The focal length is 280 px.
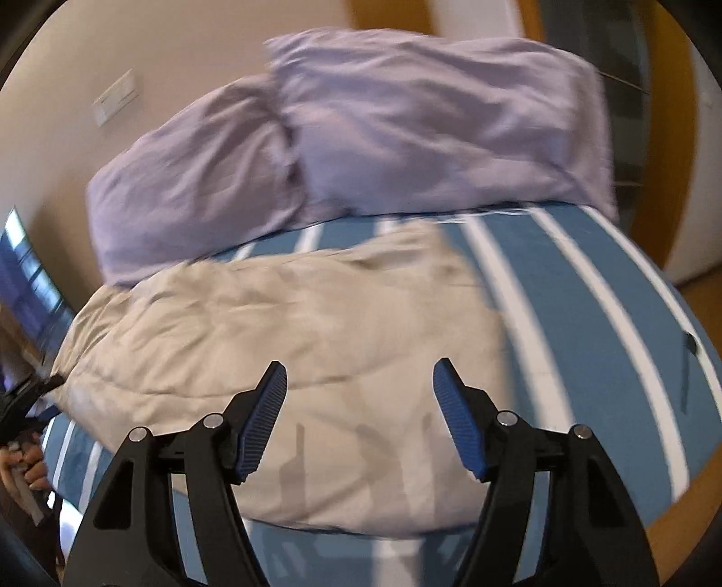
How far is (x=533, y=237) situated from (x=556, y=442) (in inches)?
14.07

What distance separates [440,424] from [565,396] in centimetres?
12.9

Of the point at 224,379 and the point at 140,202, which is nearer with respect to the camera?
the point at 224,379

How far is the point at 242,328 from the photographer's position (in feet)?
0.728

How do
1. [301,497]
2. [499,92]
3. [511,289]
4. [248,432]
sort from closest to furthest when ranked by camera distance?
[248,432] < [301,497] < [511,289] < [499,92]

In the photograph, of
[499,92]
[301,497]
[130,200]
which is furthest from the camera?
[130,200]

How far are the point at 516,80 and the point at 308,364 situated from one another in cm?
51.2

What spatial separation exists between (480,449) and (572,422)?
17.7 cm

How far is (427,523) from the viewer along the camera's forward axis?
0.115 metres

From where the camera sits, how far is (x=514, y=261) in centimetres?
31.1

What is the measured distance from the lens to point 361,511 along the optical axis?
5.06 inches

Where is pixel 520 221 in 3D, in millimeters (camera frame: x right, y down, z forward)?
(250, -112, 373)

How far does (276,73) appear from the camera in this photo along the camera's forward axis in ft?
1.199

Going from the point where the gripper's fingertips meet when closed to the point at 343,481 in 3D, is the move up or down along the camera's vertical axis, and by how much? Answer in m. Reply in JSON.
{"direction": "down", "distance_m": 0.079}

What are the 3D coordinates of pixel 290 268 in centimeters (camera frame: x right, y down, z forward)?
(-6.9, -2.4, 26.8)

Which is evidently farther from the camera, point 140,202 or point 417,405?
point 140,202

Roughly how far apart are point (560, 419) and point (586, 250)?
0.264 m

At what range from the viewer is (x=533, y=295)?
265mm

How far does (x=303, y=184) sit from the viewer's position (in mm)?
457

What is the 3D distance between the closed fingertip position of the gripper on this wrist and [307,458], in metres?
0.083

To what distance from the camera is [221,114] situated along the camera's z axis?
0.372 metres

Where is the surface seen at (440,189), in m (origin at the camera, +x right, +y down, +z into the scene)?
(0.123, -0.159, 0.397)

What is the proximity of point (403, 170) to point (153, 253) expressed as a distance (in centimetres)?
51.6

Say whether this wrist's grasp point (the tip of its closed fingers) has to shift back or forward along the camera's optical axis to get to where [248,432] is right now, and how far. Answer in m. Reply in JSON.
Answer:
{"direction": "back", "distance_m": 0.058}

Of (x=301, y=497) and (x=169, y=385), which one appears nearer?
(x=301, y=497)

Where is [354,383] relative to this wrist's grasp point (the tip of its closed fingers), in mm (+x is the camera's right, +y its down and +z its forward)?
(-5, 26, 57)

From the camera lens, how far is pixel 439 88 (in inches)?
12.45
